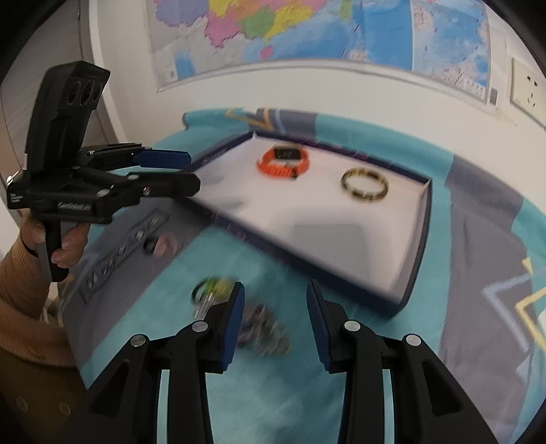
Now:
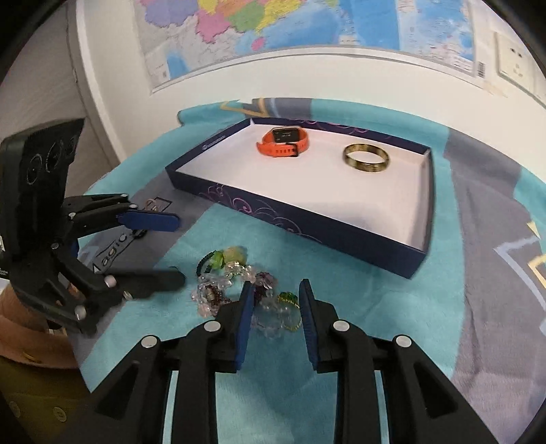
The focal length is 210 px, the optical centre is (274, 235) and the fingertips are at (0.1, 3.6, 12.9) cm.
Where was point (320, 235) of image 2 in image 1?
[308, 271]
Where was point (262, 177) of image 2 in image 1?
[259, 198]
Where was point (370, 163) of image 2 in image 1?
[368, 192]
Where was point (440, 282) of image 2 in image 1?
[419, 324]
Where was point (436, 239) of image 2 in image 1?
[422, 279]
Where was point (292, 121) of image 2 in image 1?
[295, 137]
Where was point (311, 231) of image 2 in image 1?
[300, 265]
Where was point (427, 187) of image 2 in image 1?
[421, 222]
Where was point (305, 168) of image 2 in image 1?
[302, 191]
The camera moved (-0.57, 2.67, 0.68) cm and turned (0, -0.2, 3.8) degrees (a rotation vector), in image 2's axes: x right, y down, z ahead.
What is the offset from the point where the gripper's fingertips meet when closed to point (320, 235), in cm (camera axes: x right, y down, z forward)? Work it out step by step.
In image 1: (308, 271)
Lens distortion: small
Without the rotation = (308, 271) rotated by (0, 0.2, -3.8) degrees = (311, 269)
Disparity in y = 269 - 235 = 34 px
Pixels from centre = 269 - 235 = 34 px
Depth = (focal length * move down - pixels from centre * move ahead) / disparity = (210 * 2.67 - 34 * 0.68) / 34 = (560.7 - 23.12) / 34 = 537.58 / 34 = 15.8 cm
Right of the camera = (x - centre x) * depth / focal length = (320 - 274) * 15.8 / 210 = 3.5 cm
Down from the camera = (y - centre y) * depth / focal length = (235 - 235) * 15.8 / 210 = 0.0 cm
Offset = (right, down, depth) - fingertips = (3.5, 0.0, 15.8) - (0.1, 3.6, 12.9) = (3.4, -3.6, 2.9) cm
Between the fingers? no
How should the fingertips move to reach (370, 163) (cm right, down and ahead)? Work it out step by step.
In image 1: (368, 192)
Lens distortion: too large to triangulate
Depth ≈ 20.9 cm
Right of the camera ≈ 10.9 cm
Down from the camera ≈ -8.1 cm
Offset = (right, down, depth) - fingertips = (10.9, -8.1, 20.9) - (0.1, 3.6, 12.9) = (10.8, -11.7, 8.0) cm
Between the fingers? no
